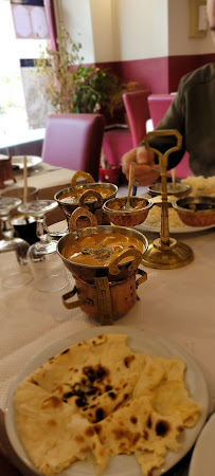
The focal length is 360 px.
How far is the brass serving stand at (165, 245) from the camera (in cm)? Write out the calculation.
Opposite edges: (168, 129), (167, 269)
Real size ~ 35.5 cm
Apparent size = sqrt((168 - 167)**2 + (269 - 129)**2) = 140 px
Depth = focal length * real size / apparent size = 360 * 35.5 / 140 = 91.3 cm
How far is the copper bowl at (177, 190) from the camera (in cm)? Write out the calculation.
Opposite edges: (147, 189), (191, 188)
Real size ~ 13.5 cm
Apparent size = sqrt((191 - 147)**2 + (189 - 188)**2) = 44 px
Depth = focal length * real size / apparent size = 360 * 13.5 / 44 = 110.5 cm
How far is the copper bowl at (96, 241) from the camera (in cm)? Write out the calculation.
Opposite edges: (57, 248), (148, 246)
Real size ~ 16.5 cm
Apparent size = sqrt((148 - 57)**2 + (248 - 246)**2) = 91 px
Depth = focal length * real size / apparent size = 360 * 16.5 / 91 = 65.3 cm
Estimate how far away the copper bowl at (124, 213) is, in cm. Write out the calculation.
Opposite edges: (102, 205), (153, 207)
Real size ~ 12.1 cm
Apparent size = sqrt((153 - 102)**2 + (207 - 205)**2) = 51 px
Depth = focal length * real size / apparent size = 360 * 12.1 / 51 = 85.4 cm
